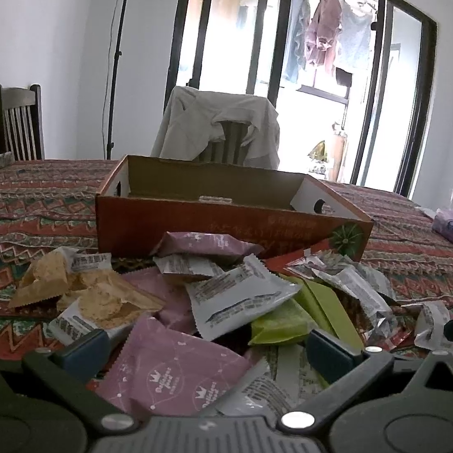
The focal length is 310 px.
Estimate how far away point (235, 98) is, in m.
1.237
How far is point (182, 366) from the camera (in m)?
0.182
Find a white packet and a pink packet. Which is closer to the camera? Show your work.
White packet: pixel (230, 300), depth: about 22.1 cm
Pink packet: pixel (226, 247), depth: about 28.1 cm
Compare the depths: 22.1 < 28.1
Closer: white packet
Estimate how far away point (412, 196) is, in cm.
252.5
